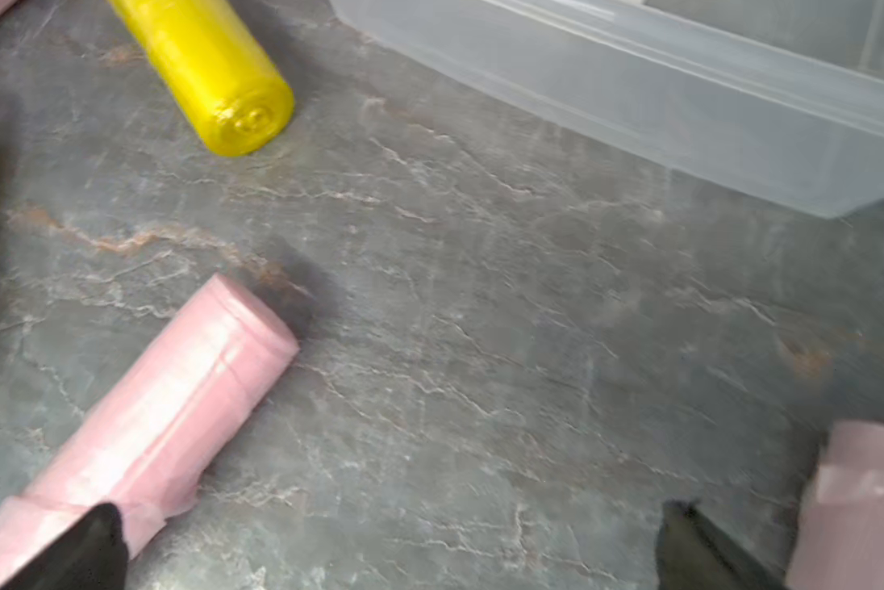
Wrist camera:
Q1. If the gripper shifted slightly left, as seen from its camera, would its distance to the yellow roll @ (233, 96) become smaller or larger?
A1. smaller

Q2. If the robot shifts sideways to the camera's right, does it go away from or toward the yellow roll?
A2. away from

